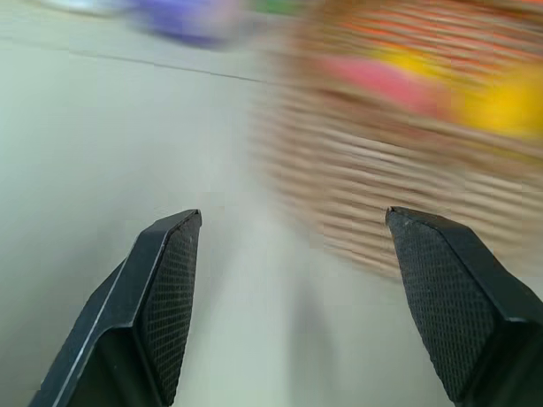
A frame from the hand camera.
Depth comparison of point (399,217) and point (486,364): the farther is point (399,217).
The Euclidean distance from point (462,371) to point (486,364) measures 0.6cm.
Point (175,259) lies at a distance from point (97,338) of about 2.4cm.
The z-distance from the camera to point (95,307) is 6.0cm.
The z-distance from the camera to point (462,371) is 6.6cm.
